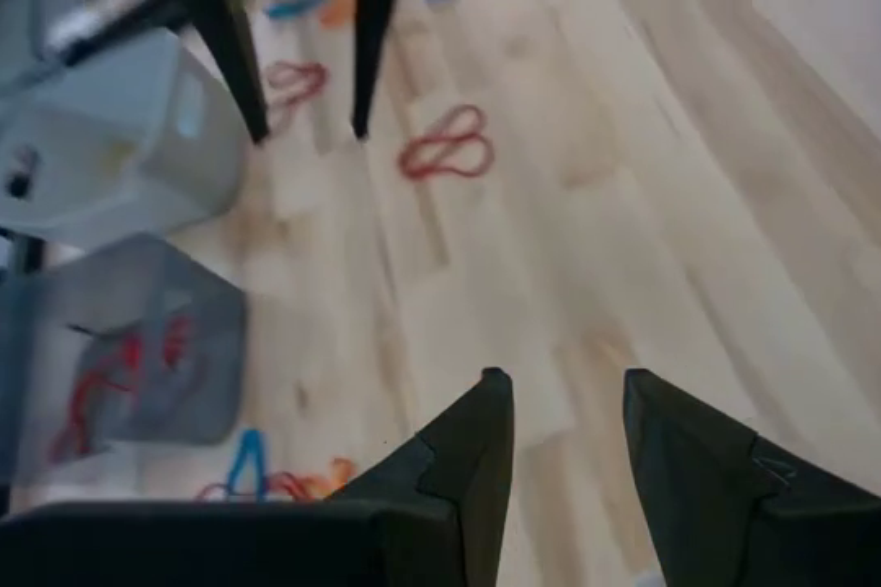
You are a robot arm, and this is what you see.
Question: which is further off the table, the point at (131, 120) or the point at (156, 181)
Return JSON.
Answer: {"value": "point at (156, 181)"}

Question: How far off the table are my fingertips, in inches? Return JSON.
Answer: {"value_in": 7.1}

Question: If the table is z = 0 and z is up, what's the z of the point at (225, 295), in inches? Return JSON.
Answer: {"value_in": 0.8}

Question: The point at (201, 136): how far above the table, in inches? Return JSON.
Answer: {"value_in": 1.8}

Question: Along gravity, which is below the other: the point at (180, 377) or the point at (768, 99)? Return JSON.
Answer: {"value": "point at (768, 99)"}

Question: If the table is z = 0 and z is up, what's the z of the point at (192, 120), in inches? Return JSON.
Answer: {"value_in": 2.1}

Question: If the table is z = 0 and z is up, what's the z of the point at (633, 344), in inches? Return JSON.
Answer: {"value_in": 0.0}

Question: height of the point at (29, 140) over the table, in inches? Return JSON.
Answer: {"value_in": 2.6}

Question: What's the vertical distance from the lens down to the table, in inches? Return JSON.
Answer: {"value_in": 11.3}

